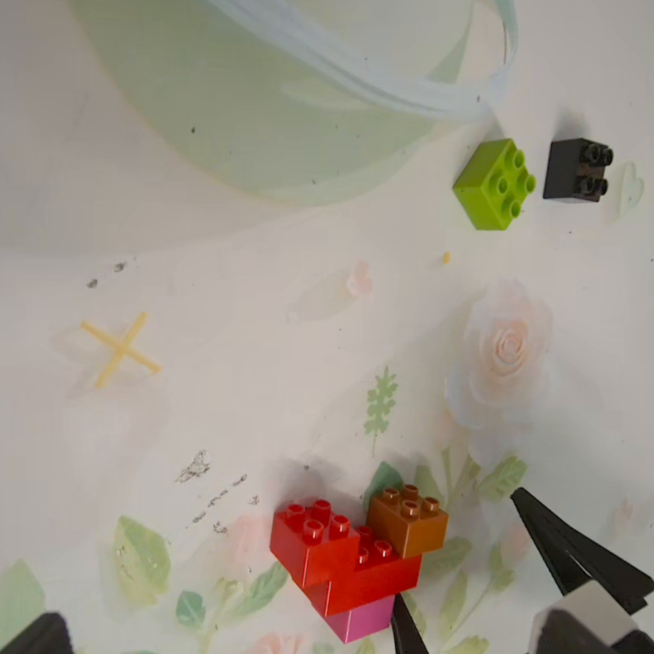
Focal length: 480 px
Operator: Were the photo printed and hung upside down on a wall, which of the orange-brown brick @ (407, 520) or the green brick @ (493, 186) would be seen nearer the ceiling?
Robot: The orange-brown brick.
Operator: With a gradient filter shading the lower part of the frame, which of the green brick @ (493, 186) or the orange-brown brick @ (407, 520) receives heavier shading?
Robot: The orange-brown brick.
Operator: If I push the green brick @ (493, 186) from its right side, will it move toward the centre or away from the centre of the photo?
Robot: Toward the centre.
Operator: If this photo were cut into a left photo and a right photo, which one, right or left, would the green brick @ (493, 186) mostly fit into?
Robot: Right.
